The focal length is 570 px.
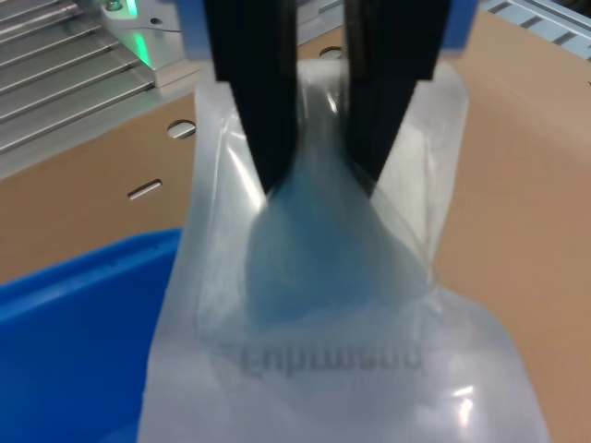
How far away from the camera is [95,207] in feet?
1.398

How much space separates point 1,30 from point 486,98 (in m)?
0.481

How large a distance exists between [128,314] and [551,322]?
258mm

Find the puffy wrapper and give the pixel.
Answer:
(323, 305)

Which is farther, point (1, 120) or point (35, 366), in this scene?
point (1, 120)

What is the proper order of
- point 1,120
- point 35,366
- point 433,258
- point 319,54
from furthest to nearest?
point 319,54
point 1,120
point 433,258
point 35,366

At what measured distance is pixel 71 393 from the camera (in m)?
0.271

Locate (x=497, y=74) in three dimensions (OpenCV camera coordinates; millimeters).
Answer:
(186, -136, 536)

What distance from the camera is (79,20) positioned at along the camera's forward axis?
59.9 centimetres

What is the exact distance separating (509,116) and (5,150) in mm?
422

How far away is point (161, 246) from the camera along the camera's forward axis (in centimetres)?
24.7

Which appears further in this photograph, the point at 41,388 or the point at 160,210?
the point at 160,210

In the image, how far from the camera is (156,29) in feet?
1.857

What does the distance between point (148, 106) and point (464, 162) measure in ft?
0.901

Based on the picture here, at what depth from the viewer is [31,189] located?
438mm

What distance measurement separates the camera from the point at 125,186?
0.440 meters

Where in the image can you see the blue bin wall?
(84, 295)

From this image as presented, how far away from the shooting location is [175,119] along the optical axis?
49.3cm

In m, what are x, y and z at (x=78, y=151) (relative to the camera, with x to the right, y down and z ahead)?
(-0.178, -0.056, 0.466)
